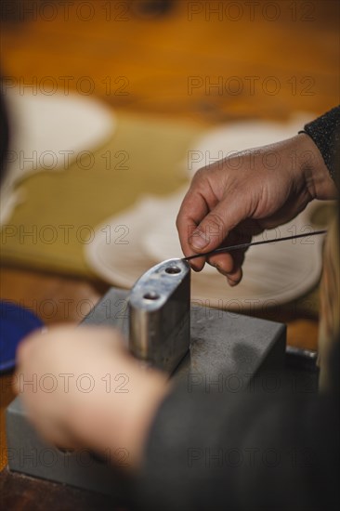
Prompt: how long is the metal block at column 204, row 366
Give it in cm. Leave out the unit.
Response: 20

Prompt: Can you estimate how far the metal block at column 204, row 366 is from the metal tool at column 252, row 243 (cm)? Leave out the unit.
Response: 9

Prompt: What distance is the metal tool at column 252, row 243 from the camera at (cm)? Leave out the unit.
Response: 84

